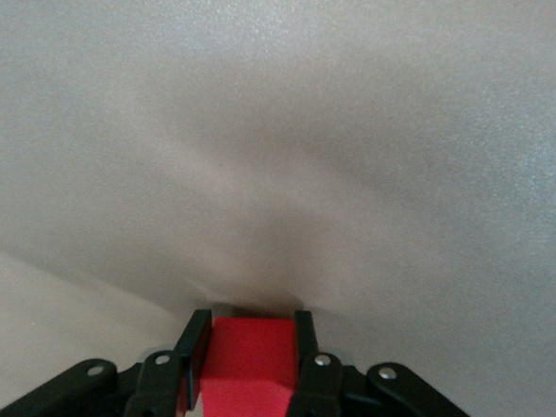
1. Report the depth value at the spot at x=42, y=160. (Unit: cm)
13.8 centimeters
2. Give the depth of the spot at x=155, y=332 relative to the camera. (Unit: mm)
165 millimeters
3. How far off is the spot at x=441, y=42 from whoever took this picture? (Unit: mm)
110 millimeters
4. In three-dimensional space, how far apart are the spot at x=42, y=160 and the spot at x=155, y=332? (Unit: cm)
8.7 centimeters
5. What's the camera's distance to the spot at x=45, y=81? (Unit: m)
0.127 meters
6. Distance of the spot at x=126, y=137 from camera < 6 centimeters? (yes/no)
no
